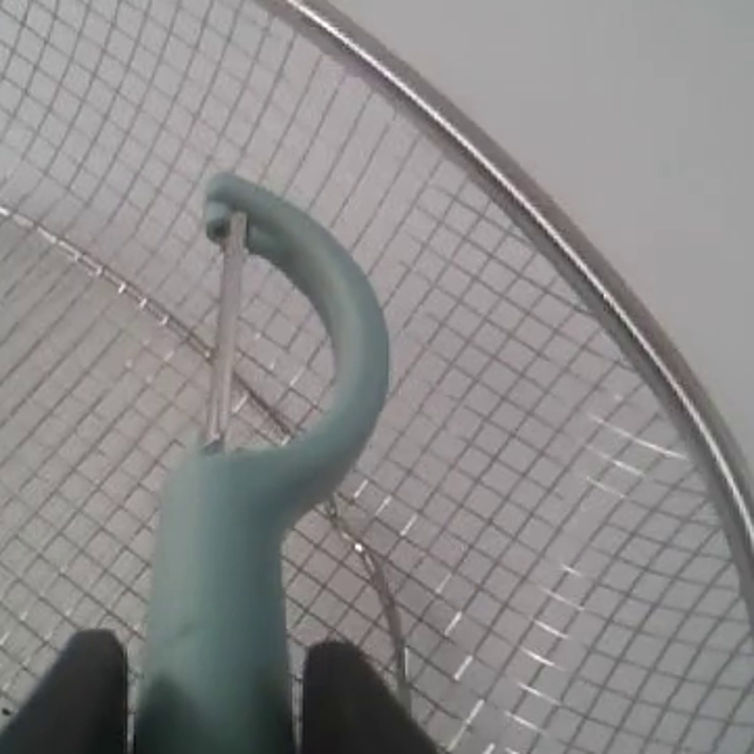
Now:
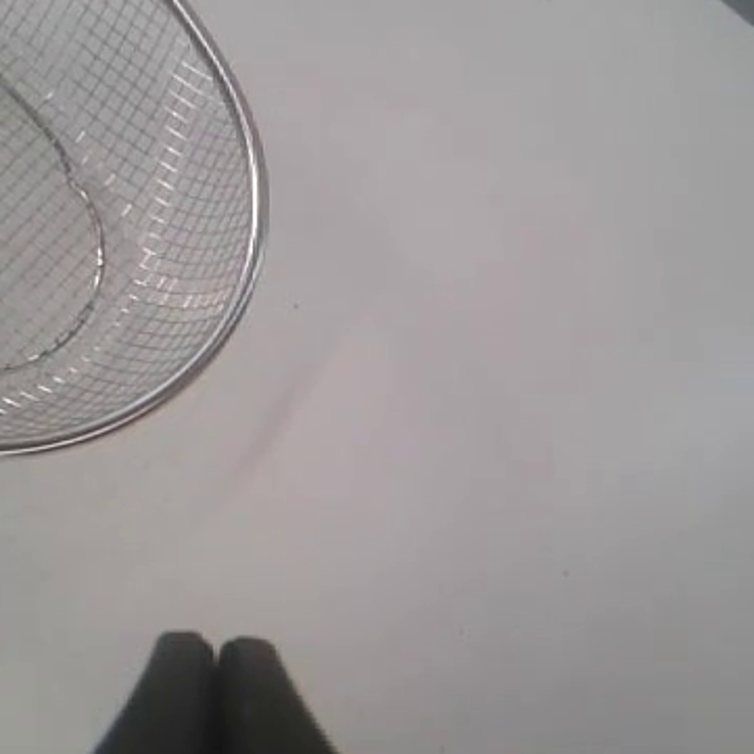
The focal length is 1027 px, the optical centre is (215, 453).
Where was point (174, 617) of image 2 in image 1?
out of view
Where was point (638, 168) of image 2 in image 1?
out of view
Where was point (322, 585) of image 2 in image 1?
out of view
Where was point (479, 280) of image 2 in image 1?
out of view
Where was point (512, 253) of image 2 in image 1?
out of view
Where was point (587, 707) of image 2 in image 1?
out of view
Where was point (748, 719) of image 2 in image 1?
out of view
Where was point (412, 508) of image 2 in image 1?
out of view
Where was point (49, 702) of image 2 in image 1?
out of view
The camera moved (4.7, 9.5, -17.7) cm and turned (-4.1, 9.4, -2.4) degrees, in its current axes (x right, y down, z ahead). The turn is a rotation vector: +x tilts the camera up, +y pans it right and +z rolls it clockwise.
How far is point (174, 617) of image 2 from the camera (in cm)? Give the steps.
Match in image 1: out of view, so can't triangulate
Depth ≈ 36.6 cm
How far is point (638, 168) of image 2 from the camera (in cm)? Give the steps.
Match in image 1: out of view, so can't triangulate
Depth ≈ 48.5 cm
